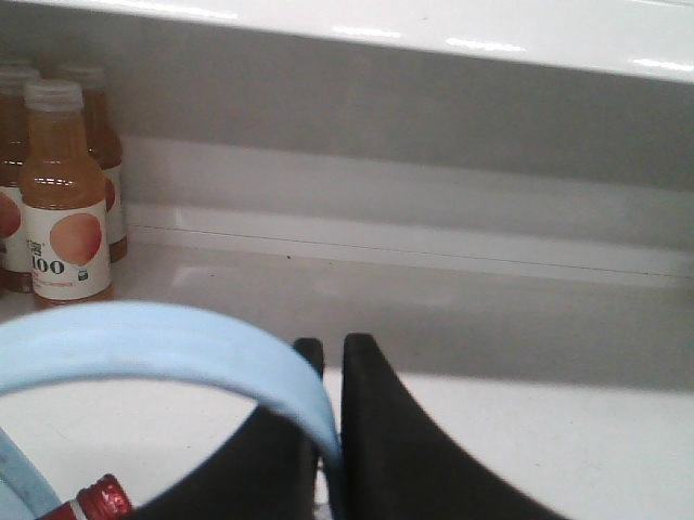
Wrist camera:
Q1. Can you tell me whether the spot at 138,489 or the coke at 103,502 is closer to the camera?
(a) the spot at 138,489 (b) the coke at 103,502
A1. (b)

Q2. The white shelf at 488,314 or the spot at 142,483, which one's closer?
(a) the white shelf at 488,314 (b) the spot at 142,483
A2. (b)

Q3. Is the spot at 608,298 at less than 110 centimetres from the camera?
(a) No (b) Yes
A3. (b)

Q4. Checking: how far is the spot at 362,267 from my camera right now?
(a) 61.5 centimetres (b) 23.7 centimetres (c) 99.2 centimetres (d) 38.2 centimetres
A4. (a)

